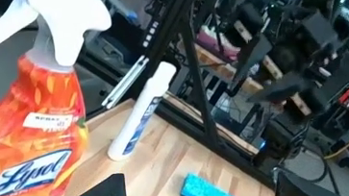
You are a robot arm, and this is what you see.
can u tell if the orange spray bottle located at (16, 159) is left or right of gripper
Use a full sentence.
To reach the orange spray bottle located at (16, 159), the hand has to go left.
how far in front of the tool tip is the orange spray bottle located at (16, 159), along the approach
Roughly is fine. Use a full sentence.
Projected onto the approach axis, the distance from the fingertips to the orange spray bottle located at (16, 159) comes to 5 inches.
